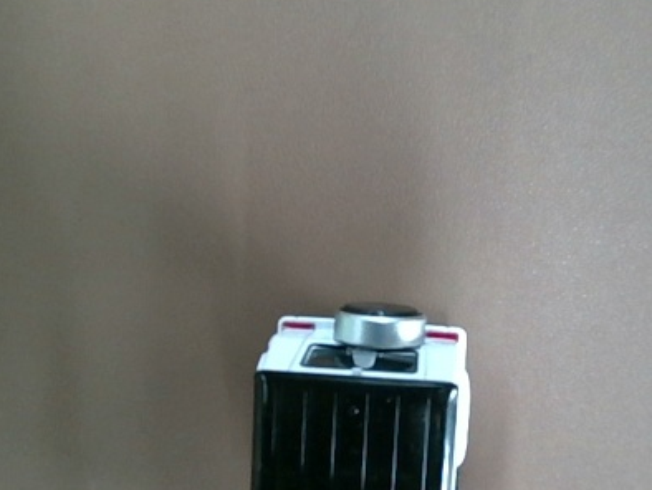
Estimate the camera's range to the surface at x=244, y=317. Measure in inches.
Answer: 6.9 inches
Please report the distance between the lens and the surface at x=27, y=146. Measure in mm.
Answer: 184 millimetres
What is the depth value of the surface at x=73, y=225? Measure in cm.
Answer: 18.3 centimetres
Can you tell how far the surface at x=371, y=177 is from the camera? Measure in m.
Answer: 0.170 metres
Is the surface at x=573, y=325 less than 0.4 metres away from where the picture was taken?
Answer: yes
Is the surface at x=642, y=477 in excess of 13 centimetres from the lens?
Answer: yes
